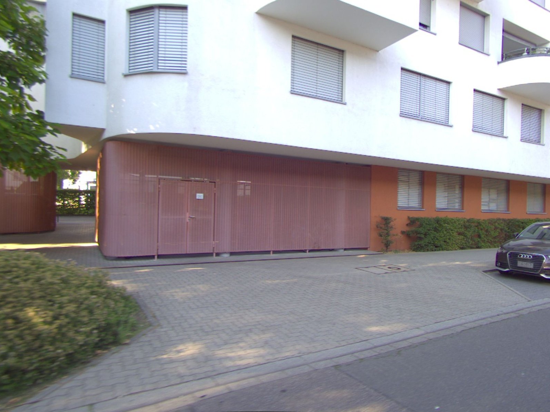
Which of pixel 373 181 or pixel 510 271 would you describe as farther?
pixel 373 181

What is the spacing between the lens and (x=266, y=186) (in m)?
10.6

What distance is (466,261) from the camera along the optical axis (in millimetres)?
10250

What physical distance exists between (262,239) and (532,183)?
16.7m

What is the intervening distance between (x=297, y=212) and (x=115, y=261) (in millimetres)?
5677

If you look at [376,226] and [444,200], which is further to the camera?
[444,200]

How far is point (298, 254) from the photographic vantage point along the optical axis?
10647 mm

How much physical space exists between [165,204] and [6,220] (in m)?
7.81

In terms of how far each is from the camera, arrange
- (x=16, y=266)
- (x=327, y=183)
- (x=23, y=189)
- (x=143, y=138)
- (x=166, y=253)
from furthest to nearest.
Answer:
(x=23, y=189) > (x=327, y=183) > (x=166, y=253) > (x=143, y=138) > (x=16, y=266)

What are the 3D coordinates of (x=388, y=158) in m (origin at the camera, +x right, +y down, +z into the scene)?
(3.85, -1.54, 11.72)

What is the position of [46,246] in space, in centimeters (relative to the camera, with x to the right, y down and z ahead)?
(-707, 120, 1021)

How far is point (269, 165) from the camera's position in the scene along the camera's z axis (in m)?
10.7

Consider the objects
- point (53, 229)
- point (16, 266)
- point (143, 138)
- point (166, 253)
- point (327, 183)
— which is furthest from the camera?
point (53, 229)

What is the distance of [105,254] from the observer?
8548mm

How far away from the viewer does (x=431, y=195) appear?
47.8ft

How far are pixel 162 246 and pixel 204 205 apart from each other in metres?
1.59

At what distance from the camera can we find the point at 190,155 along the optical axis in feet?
31.0

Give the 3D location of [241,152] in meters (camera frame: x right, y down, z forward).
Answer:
(-1.10, -1.65, 10.89)

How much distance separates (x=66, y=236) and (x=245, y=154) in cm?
792

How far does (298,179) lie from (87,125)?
6334mm

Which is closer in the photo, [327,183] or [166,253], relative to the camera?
[166,253]

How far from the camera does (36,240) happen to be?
11.1 meters

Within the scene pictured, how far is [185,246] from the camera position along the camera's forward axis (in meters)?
9.41
